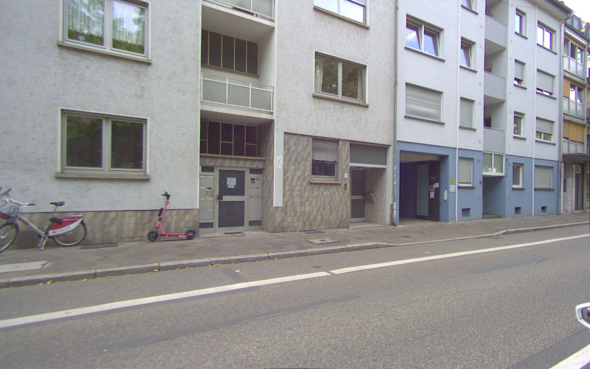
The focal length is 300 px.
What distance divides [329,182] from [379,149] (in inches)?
119

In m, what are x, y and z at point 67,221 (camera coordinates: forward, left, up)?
(6.76, 5.13, -0.75)

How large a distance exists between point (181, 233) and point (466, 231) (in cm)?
1004

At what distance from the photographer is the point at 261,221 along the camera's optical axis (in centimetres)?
1024

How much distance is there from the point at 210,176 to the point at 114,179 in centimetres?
268

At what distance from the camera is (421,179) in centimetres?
1516

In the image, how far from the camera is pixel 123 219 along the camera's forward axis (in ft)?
24.9

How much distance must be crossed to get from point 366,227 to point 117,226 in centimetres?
778

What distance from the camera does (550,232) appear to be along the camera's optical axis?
37.3 feet

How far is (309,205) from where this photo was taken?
10.4 m

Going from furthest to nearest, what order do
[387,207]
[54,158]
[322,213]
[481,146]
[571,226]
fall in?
1. [481,146]
2. [571,226]
3. [387,207]
4. [322,213]
5. [54,158]

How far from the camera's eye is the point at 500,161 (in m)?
16.6

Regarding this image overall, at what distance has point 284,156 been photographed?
32.3 ft

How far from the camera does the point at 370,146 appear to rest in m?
12.1

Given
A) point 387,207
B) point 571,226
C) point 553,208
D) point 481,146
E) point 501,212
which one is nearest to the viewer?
point 387,207

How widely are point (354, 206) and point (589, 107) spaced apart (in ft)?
69.7

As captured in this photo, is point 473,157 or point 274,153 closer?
point 274,153

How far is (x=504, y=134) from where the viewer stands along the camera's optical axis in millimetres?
16524

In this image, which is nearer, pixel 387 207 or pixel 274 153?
pixel 274 153

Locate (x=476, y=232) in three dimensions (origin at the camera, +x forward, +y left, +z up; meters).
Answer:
(11.42, -6.77, -1.66)

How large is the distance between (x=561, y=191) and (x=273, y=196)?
878 inches

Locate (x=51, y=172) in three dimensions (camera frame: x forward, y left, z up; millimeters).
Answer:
(6859, 5580, 311)

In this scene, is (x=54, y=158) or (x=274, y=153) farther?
(x=274, y=153)
